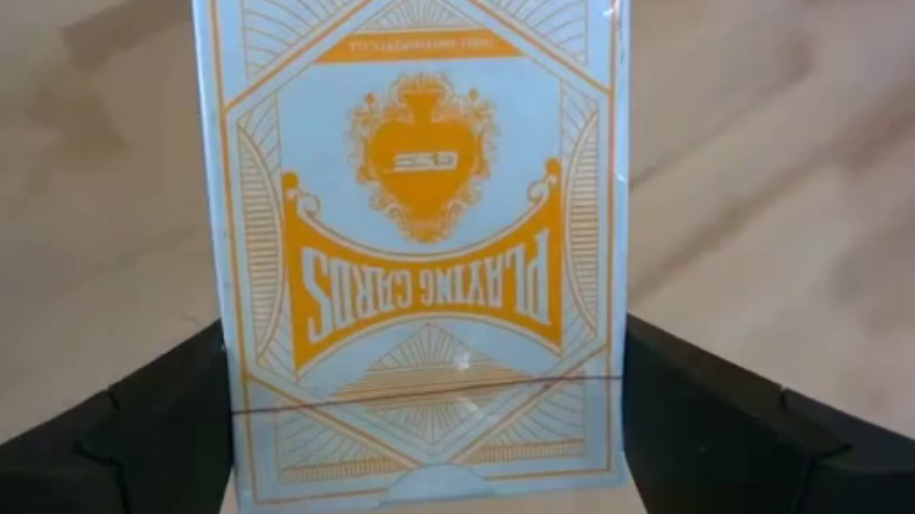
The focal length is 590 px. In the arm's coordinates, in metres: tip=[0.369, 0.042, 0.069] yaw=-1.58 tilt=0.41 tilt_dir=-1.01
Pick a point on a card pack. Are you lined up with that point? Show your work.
Card pack: pixel (412, 215)
Spot straight below the gripper: (427, 338)
Offset right in the picture: about -0.010 m
Offset up in the picture: about 0.025 m
Picture right, in the arm's axes = (cos(yaw), sin(yaw)) = (cos(-1.58), sin(-1.58)) = (-0.009, -1.000)
Picture up, in the arm's axes = (-sin(yaw), cos(yaw)) = (1.000, -0.009)
Move = offset right * picture right + offset up * picture up = -0.010 * (-0.009, -1.000) + 0.025 * (1.000, -0.009) = (0.025, 0.010) m
Target = tip + move = (0.369, 0.042) + (0.025, 0.010) = (0.394, 0.052) m
Length of the move = sqrt(0.025^2 + 0.010^2) = 0.027 m
Lined up (within 0.02 m)? 0.027 >= 0.02, so no
